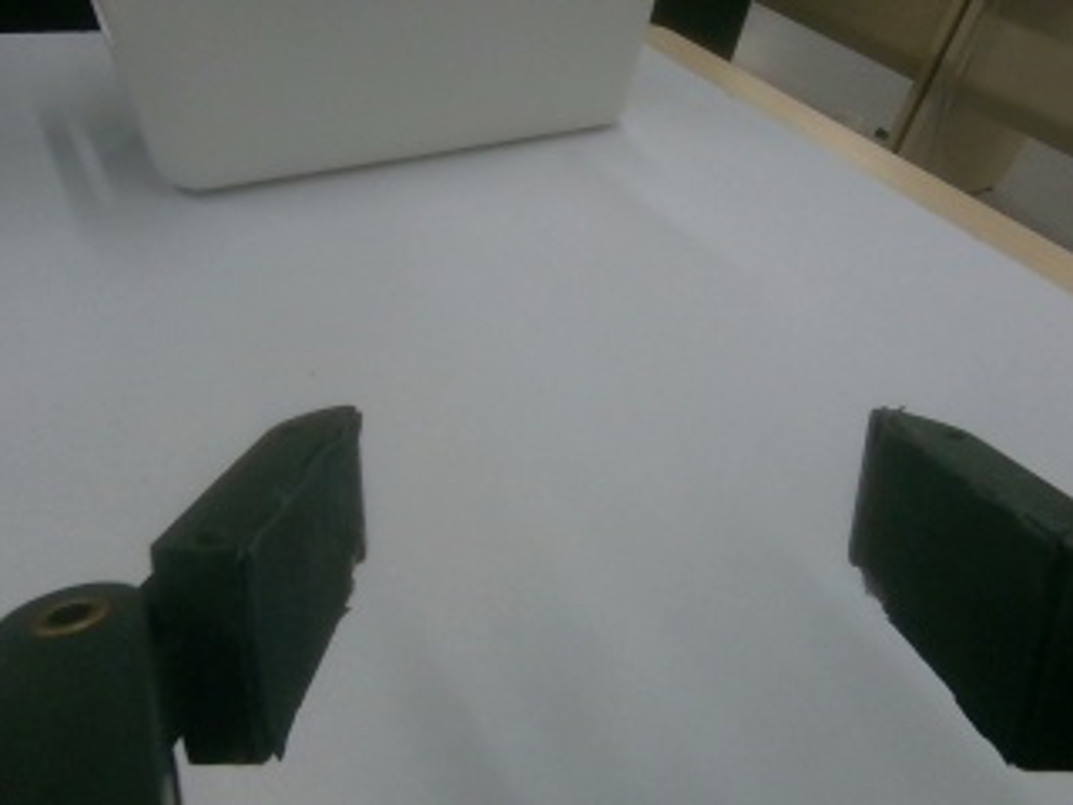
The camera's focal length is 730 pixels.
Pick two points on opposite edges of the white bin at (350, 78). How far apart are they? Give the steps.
Physical size ≈ 25.6 cm
Opposite edges: (132, 95), (625, 95)
Apparent size = 625 - 132 = 493 px
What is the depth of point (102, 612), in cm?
6.2
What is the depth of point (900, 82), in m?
2.115
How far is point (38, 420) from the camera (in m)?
0.235
